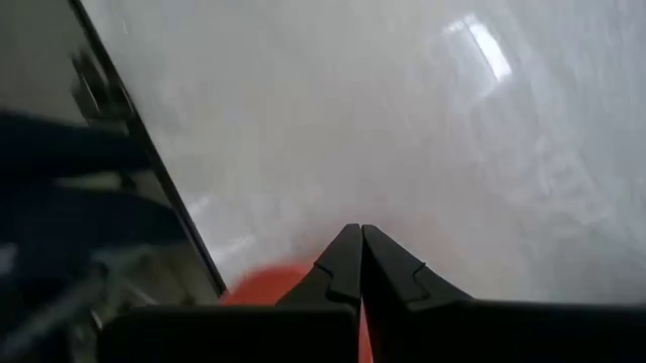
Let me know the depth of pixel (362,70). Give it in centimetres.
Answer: The depth is 32 cm.
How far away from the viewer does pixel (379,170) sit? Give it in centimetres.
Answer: I'd say 32 cm.
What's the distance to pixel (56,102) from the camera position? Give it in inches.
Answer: 51 in, roughly.
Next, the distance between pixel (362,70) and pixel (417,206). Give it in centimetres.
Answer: The distance is about 14 cm.
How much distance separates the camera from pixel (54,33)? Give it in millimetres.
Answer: 1277 mm or so.
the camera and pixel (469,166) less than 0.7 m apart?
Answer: Yep
